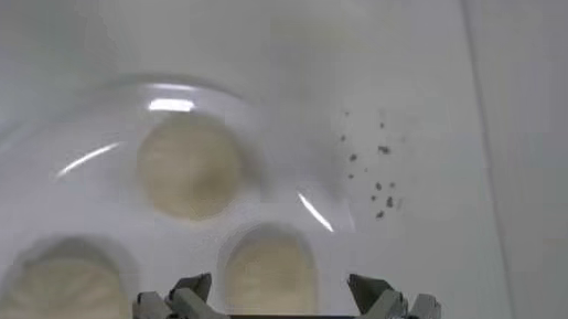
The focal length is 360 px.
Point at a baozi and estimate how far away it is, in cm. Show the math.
Pixel: (271, 273)
Endpoints: (225, 274), (317, 274)
Span in the image = 317 − 225 = 92 px
Actual span ≈ 7.9 cm
Depth = focal length × actual span / span in the image = 360 × 7.9 / 92 = 30.9 cm
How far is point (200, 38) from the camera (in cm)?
31.4
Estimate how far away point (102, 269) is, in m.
0.266
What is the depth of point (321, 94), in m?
0.344
